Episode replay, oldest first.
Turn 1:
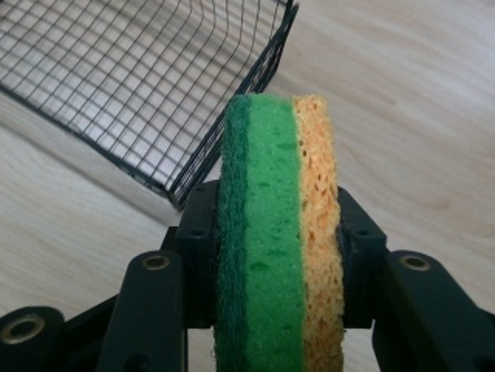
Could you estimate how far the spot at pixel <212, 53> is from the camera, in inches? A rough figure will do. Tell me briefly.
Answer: 11 inches from the camera.
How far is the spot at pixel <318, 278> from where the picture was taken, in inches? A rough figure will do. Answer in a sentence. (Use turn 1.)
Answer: I'd say 3 inches.
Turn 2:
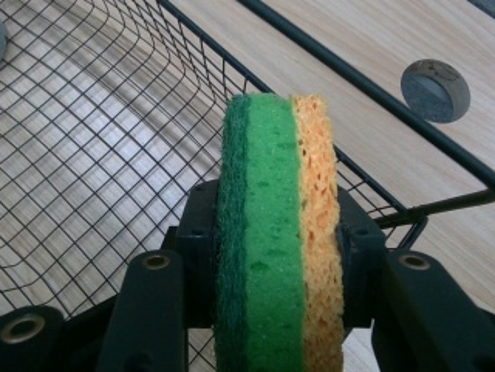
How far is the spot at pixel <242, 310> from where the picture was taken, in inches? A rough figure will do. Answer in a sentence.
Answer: The depth is 3 inches.
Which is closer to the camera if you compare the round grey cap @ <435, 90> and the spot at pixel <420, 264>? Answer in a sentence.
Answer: The spot at pixel <420, 264> is closest.
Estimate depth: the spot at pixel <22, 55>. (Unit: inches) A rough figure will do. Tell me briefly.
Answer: 8 inches.
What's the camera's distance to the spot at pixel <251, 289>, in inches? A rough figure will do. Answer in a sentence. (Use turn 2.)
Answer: It's about 3 inches away.
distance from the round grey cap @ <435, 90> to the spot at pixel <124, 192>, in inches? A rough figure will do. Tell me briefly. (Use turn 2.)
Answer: Roughly 9 inches in a straight line.
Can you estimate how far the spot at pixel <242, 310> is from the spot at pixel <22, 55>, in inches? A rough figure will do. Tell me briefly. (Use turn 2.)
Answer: Somewhere around 9 inches.
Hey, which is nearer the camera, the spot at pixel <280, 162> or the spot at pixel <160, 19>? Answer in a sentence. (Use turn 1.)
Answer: It looks like the spot at pixel <280, 162> is nearer.
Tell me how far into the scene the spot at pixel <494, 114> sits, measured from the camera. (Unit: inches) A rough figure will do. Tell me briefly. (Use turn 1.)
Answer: About 12 inches from the camera.
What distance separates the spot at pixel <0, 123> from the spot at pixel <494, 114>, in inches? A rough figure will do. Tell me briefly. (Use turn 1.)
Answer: Approximately 16 inches.
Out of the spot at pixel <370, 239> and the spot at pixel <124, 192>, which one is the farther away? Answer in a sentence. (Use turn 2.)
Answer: The spot at pixel <124, 192> is deeper.
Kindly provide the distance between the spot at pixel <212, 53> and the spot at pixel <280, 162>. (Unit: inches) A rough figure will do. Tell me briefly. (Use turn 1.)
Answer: Close to 9 inches.
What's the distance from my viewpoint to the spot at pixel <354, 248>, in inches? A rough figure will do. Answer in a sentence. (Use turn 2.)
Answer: I'd estimate 3 inches.
